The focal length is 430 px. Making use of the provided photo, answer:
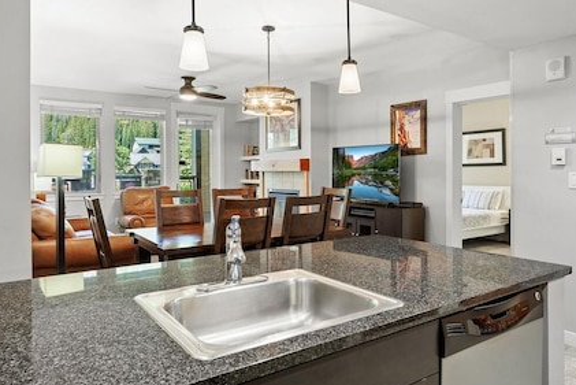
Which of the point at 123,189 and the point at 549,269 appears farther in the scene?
the point at 123,189

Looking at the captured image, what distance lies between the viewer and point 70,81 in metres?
5.80

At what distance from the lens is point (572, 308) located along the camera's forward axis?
311cm

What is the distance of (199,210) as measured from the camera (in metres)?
3.95

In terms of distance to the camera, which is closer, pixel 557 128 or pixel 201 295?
pixel 201 295

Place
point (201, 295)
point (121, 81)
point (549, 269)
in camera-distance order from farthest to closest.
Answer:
point (121, 81) → point (549, 269) → point (201, 295)

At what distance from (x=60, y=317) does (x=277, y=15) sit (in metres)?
2.88

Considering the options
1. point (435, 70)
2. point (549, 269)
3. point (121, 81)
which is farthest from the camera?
point (121, 81)

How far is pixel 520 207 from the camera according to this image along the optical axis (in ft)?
11.1

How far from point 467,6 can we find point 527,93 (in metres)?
1.18

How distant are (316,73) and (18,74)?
11.8ft

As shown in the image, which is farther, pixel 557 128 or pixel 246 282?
pixel 557 128

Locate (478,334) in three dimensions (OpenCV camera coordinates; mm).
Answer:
(572, 426, 1304)

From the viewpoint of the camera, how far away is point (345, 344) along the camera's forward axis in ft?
3.19

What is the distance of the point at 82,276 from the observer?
1.55 metres

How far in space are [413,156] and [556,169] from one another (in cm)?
183

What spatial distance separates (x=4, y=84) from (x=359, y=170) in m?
3.78

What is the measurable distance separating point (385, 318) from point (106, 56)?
4.51 meters

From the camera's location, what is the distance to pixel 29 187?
2368 mm

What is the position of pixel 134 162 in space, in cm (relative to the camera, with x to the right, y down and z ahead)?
(-249, -50, 693)

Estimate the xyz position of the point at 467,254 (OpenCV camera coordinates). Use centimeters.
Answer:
(80, 27, 191)

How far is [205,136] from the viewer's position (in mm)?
7599

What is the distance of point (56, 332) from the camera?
1.01m
